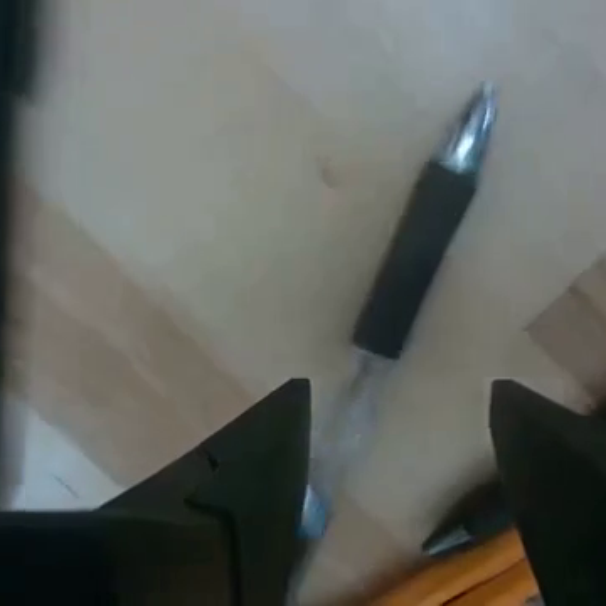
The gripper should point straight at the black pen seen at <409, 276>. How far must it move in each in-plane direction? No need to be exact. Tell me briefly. The offset is 0 in to the right and 1 in up.
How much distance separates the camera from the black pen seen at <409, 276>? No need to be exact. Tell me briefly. It's roughly 4 in from the lens.
